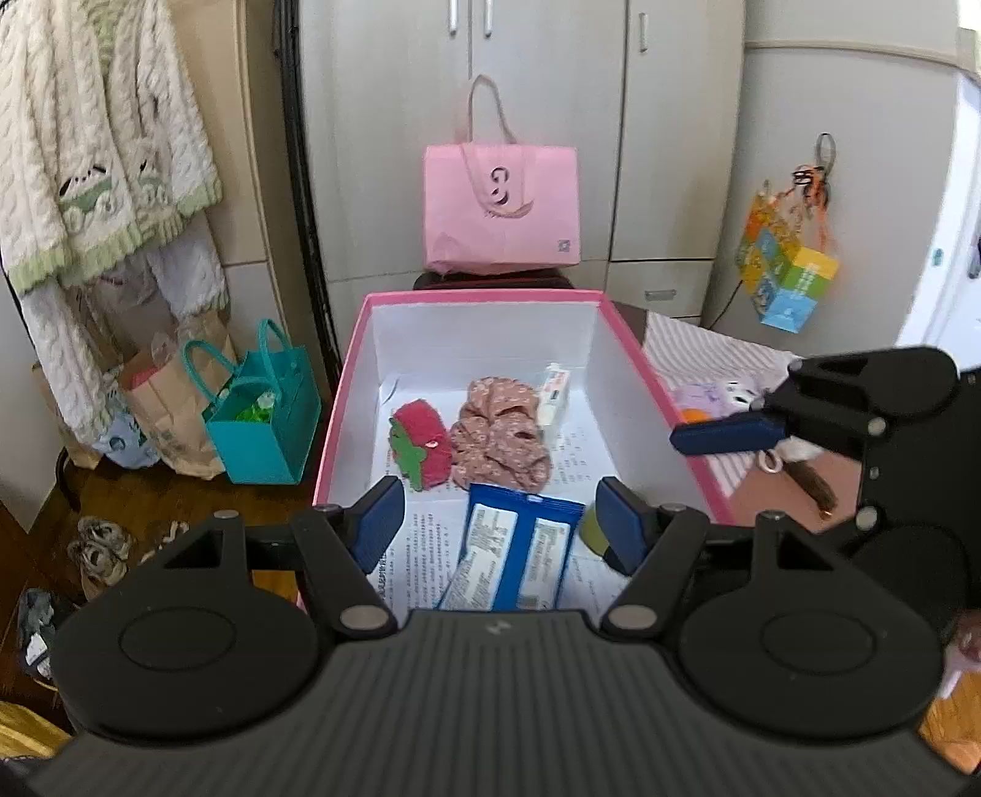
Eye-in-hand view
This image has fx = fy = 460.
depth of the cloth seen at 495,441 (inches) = 12.9
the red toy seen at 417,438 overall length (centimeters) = 6.4
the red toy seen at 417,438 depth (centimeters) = 32.5
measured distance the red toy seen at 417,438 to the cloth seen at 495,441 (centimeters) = 5.7
